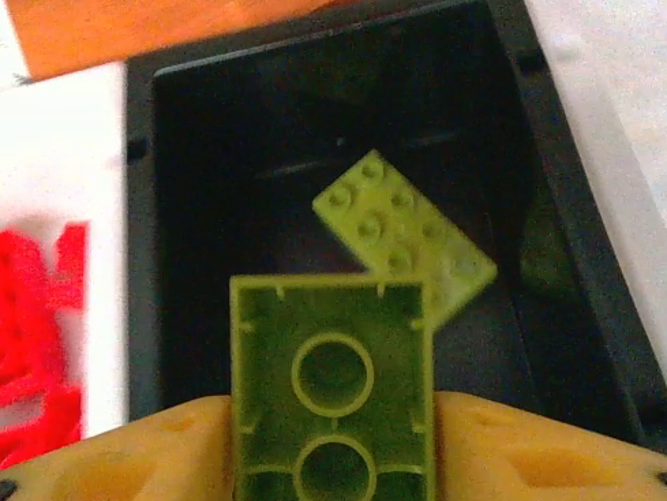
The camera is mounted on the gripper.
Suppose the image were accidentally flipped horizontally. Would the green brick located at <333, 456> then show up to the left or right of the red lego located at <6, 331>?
left
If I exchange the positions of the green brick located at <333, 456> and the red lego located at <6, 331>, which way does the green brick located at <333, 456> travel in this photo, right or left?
left
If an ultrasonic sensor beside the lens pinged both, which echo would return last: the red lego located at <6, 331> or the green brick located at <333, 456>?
the red lego
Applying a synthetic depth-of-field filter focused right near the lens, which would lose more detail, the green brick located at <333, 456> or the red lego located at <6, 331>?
the red lego
